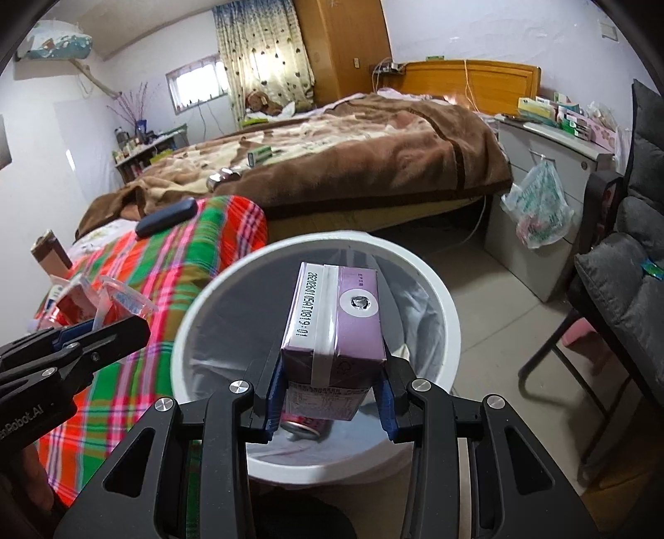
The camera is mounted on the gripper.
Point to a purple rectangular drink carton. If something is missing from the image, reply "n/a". (336, 319)
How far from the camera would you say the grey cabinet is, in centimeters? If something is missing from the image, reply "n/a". Somewhere near 73.1 cm.
